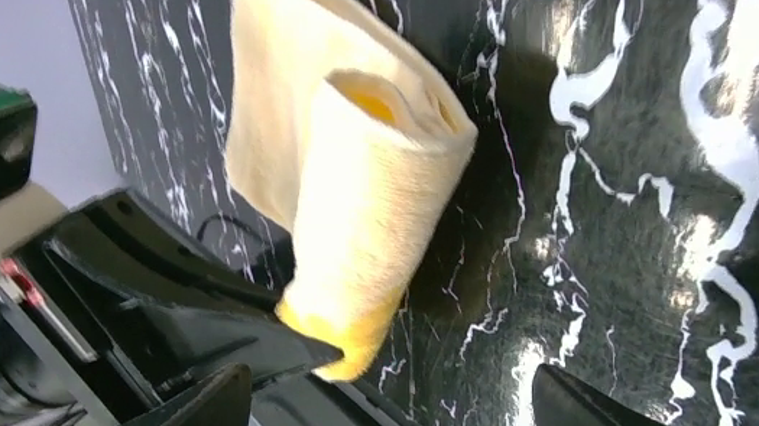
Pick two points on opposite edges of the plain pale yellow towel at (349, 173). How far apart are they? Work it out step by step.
Real size ≈ 15.6 cm
Opposite edges: (342, 380), (356, 2)
Size in the image = √((356 − 342)² + (380 − 2)²) = 378 px
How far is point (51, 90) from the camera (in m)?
0.665
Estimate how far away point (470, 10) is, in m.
0.183
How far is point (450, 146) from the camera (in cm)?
17.0
